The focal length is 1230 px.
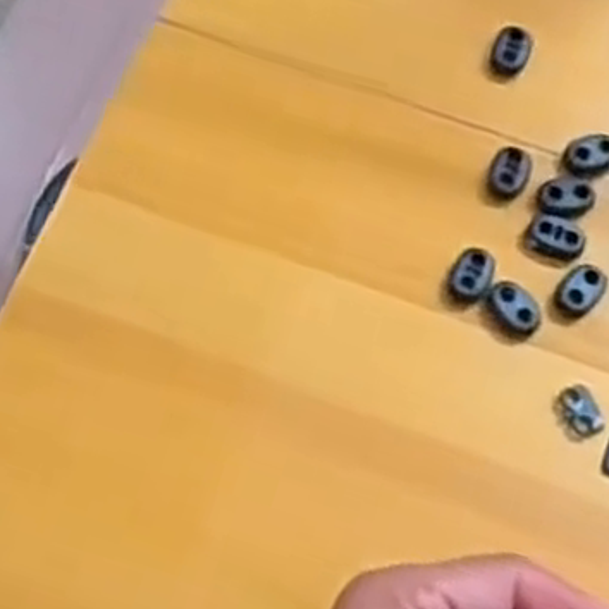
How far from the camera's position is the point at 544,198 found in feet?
1.53

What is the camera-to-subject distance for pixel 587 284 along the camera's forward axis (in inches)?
17.73

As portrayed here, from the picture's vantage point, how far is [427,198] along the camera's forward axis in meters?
0.47

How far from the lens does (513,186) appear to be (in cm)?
46.5

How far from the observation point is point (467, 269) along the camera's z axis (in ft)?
1.49

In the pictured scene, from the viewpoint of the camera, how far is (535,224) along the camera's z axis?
0.46 m

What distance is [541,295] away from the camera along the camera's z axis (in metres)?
0.45
